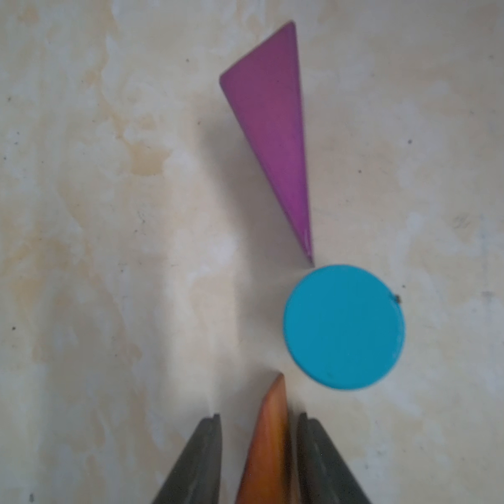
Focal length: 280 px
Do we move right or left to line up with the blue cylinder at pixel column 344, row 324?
right
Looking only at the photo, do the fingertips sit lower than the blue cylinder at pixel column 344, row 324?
yes
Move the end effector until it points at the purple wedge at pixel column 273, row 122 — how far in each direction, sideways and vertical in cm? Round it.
right: 1 centimetre / up: 9 centimetres
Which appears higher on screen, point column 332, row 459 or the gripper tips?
the gripper tips
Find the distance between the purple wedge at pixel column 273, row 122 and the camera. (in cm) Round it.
8 centimetres
